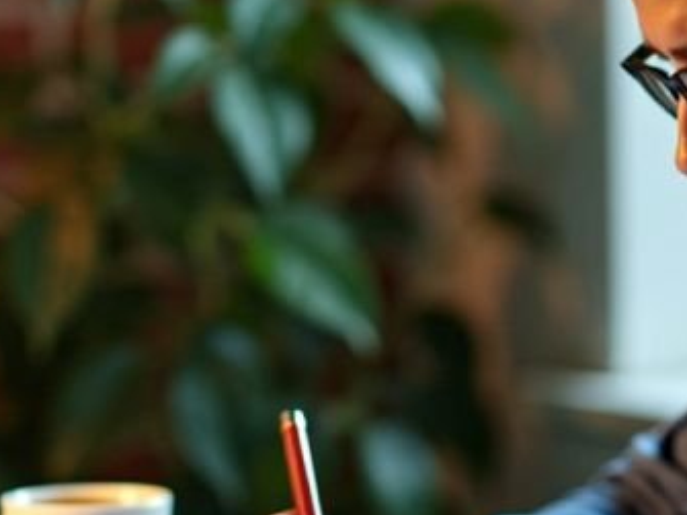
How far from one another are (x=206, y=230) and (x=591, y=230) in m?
0.44

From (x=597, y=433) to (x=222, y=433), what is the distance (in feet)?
1.35

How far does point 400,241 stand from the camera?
3140mm

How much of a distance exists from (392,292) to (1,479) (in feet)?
2.34

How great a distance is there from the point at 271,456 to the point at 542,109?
0.53m

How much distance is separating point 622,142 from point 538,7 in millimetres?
258

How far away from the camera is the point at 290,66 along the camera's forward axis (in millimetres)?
2954

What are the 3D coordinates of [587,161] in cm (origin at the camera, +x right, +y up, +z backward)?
(28, 11, -294)

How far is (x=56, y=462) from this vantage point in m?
2.88

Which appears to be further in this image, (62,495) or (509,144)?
(509,144)

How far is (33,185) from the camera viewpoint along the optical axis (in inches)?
126

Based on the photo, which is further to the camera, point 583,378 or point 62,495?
point 583,378

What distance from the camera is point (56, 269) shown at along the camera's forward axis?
2.85 m

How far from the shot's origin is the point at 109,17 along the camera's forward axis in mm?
3128

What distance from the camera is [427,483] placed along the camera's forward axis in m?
2.89

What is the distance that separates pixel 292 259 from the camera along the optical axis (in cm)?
282

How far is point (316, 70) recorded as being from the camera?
10.2ft

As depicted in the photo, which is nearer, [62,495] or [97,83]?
[62,495]

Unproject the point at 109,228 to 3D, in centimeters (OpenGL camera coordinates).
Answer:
(-28, 3, -304)

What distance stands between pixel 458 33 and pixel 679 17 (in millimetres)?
1494

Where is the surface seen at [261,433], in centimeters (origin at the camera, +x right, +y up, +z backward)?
(-9, -20, -287)
